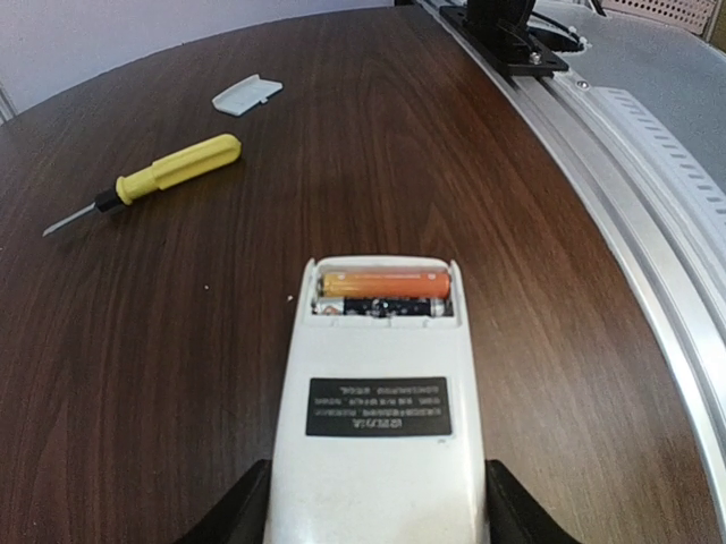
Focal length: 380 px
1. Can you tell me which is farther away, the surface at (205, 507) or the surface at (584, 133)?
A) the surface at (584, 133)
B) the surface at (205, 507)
A) the surface at (584, 133)
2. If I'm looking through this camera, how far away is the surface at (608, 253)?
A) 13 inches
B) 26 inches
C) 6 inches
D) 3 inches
C) 6 inches
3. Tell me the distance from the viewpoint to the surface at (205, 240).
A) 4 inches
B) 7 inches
B) 7 inches
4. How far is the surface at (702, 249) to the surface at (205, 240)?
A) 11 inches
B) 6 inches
A) 11 inches
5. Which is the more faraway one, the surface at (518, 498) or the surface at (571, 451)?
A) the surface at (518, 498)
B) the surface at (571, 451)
B) the surface at (571, 451)
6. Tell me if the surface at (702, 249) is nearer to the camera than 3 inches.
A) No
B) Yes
A) No
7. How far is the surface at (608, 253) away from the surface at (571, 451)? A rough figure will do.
4 inches
